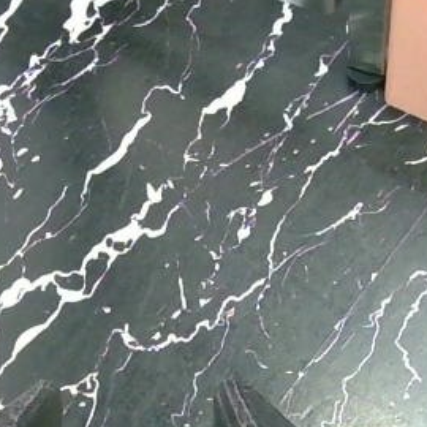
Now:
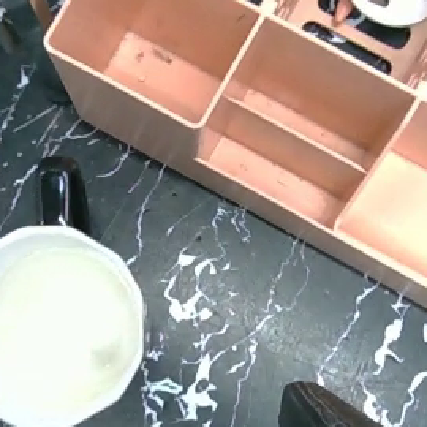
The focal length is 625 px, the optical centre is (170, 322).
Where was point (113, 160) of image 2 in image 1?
[425, 146]
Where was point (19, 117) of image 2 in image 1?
[315, 105]
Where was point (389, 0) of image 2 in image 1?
out of view
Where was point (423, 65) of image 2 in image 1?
out of view
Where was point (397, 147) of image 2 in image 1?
out of view
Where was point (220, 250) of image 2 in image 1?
out of view
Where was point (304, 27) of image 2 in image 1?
out of view
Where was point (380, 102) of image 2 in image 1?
out of view
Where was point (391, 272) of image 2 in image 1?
out of view
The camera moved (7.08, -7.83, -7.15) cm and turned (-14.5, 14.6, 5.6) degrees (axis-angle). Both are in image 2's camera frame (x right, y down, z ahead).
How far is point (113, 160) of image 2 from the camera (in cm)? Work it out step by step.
Same point in image 1: (425, 146)
Lens distortion: small
Without the rotation = (425, 146) rotated by (14.5, -14.6, -5.6) degrees = (244, -42)
Shift in y = -42 − 160 = -202 px
Pixels from centre = -42 − 322 = -364 px
Depth = (focal length × move down − pixels from centre × move ahead) / shift = (625 × (-7.83) − (-364) × (-7.15)) / (-202) = (-4893.75 − 2602.6) / (-202) = -7496.35 / (-202) = 37.1 cm
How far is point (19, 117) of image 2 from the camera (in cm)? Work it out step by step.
Same point in image 1: (315, 105)
Lens distortion: small
Without the rotation = (315, 105) rotated by (14.5, -14.6, -5.6) degrees = (128, -94)
Shift in y = -94 − 117 = -211 px
Pixels from centre = -94 − 322 = -416 px
Depth = (focal length × move down − pixels from centre × move ahead) / shift = (625 × (-7.83) − (-416) × (-7.15)) / (-211) = (-4893.75 − 2974.4) / (-211) = -7868.15 / (-211) = 37.3 cm
